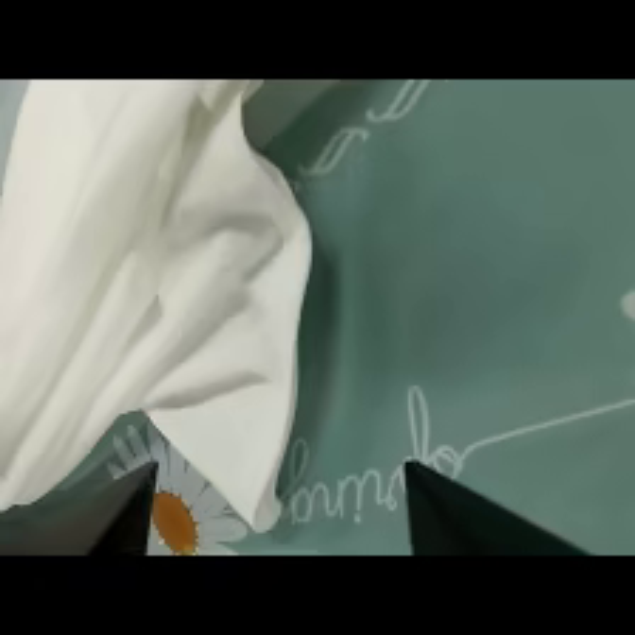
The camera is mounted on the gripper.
Q: What distance separates pixel column 446, row 256 from the camera? Measure in meters.
A: roughly 0.214 m
Q: What distance separates pixel column 579, row 463 from the camera? Measure in meters.
A: roughly 0.200 m
Q: What distance separates pixel column 571, row 134 from the camera? Measure in meters.
A: roughly 0.180 m
Q: What distance separates pixel column 381, row 457 from the camera? Measure in meters.
A: roughly 0.252 m
Q: What distance separates pixel column 497, row 117 from the camera? Measure in meters.
A: roughly 0.192 m
